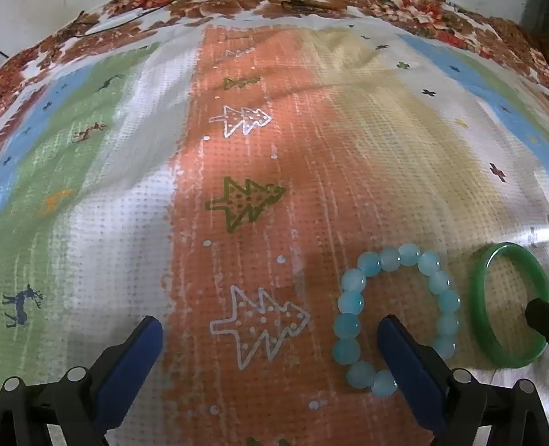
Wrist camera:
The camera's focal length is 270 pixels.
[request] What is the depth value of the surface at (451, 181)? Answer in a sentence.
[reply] The distance from the camera to the surface at (451, 181) is 14.7 cm.
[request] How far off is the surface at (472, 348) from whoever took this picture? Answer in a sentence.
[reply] From where the picture was taken, the surface at (472, 348) is about 9.2 cm away.
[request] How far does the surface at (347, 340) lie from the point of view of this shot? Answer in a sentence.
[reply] The surface at (347, 340) is at a depth of 9.9 cm.
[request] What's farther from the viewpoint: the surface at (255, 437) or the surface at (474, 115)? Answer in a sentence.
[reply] From the camera's viewpoint, the farther of the surface at (255, 437) and the surface at (474, 115) is the surface at (474, 115).
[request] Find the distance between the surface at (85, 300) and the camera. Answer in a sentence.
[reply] Relative to the camera, the surface at (85, 300) sits at a depth of 10.6 cm.
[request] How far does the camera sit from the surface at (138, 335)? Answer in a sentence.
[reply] The camera is separated from the surface at (138, 335) by 8.3 cm.
